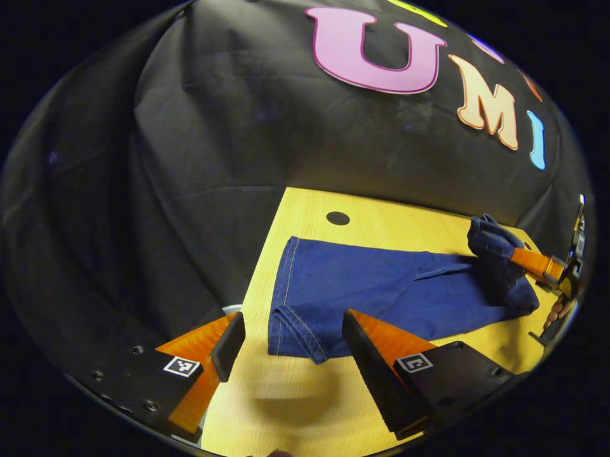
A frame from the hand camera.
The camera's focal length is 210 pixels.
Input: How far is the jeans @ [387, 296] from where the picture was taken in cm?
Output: 27.3 cm
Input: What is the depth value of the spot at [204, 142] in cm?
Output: 42.6 cm
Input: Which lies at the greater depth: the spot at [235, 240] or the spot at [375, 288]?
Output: the spot at [235, 240]
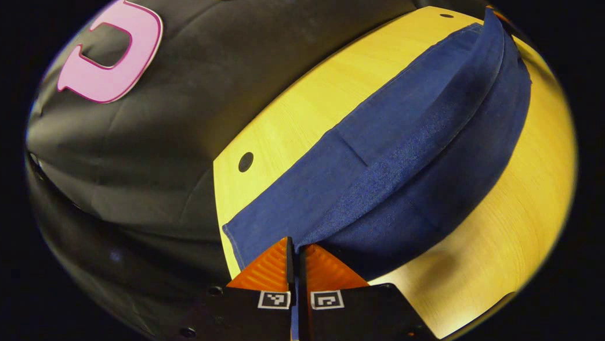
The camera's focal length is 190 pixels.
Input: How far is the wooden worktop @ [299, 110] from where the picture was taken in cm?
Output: 41.7 cm
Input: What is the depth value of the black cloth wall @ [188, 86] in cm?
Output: 32.6 cm
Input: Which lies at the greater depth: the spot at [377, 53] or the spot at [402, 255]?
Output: the spot at [377, 53]
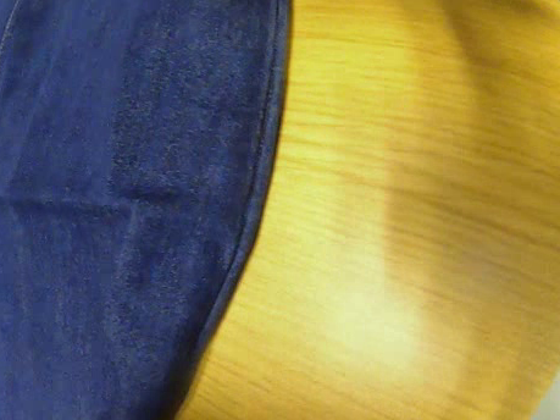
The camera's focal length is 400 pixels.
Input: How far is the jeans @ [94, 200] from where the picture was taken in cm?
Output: 13.2 cm
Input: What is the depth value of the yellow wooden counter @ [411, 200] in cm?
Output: 9.4 cm
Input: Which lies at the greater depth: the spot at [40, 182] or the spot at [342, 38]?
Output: the spot at [40, 182]
